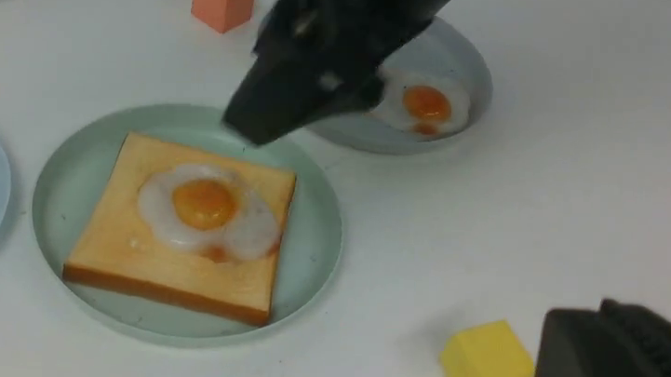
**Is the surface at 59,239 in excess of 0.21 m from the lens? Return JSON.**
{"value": true}

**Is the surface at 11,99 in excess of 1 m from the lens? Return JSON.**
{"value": false}

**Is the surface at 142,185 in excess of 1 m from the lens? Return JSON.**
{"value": false}

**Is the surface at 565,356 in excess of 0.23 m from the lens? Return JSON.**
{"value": false}

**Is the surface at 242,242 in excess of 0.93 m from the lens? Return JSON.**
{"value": false}

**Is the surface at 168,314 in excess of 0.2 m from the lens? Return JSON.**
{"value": true}

